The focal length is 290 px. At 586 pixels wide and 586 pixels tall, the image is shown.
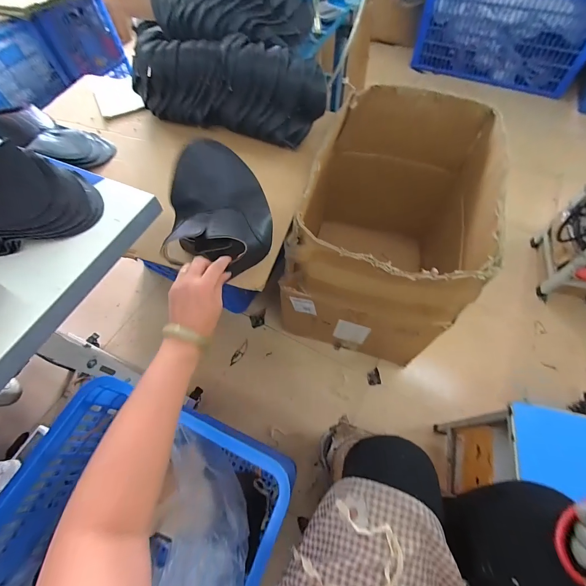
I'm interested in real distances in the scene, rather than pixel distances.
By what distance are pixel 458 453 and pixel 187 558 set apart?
2.383ft

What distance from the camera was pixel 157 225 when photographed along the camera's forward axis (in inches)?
26.96

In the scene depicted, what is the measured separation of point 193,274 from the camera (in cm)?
39.5

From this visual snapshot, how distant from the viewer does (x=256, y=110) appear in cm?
74.8

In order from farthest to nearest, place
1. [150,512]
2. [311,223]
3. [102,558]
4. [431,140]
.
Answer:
[311,223] > [431,140] > [150,512] > [102,558]

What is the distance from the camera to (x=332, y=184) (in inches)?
51.49

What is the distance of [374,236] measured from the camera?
134.3cm

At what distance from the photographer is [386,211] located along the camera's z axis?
1.275m

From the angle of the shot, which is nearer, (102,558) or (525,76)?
(102,558)

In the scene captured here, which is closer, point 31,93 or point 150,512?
point 150,512

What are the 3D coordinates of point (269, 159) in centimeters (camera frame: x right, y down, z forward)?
(-6.5, -37.2, 81.2)

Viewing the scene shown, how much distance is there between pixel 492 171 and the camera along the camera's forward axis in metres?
0.781

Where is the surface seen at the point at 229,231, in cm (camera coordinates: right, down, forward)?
(-9.9, -9.7, 45.8)

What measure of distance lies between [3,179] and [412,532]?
2.462 ft

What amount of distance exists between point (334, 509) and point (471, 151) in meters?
1.079

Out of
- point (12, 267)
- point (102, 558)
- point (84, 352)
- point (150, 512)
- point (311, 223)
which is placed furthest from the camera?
point (311, 223)

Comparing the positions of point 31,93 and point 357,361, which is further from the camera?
point 31,93

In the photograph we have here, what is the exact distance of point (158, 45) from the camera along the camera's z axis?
75.4 centimetres

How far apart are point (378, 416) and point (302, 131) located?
0.933 m

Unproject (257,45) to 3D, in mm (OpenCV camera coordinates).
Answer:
(-83, -578, 681)

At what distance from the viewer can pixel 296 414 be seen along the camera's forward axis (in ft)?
3.399

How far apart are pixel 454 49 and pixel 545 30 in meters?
0.459

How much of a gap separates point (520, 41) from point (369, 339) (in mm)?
2057
